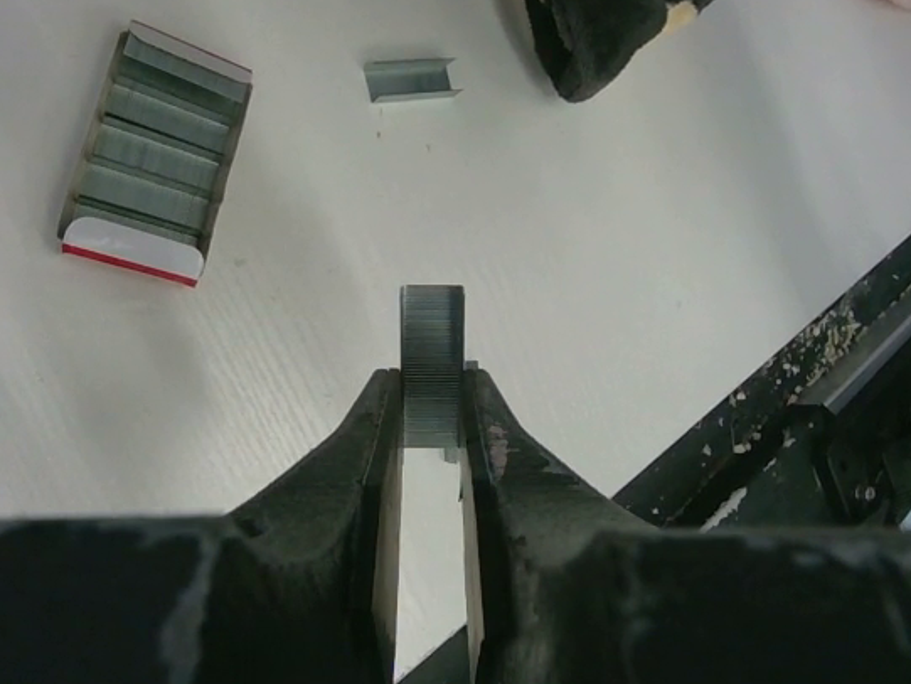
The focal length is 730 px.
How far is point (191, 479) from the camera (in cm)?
21.8
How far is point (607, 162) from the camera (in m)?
0.322
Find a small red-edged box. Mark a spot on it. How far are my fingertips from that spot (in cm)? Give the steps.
Where the fingertips would meet: at (432, 385), depth ≈ 14.9 cm
Small red-edged box: at (160, 144), depth ≈ 21.7 cm
Ahead = object depth - fingertip depth = 21.7 - 14.9 = 6.8 cm
Right of the fingertips ≈ -8.2 cm
Down from the fingertips ≈ -6.4 cm
Total distance = √(ahead² + right² + down²) = √(6.8² + (-8.2)² + (-6.4)²) = 12.4 cm
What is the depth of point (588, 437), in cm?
30.0
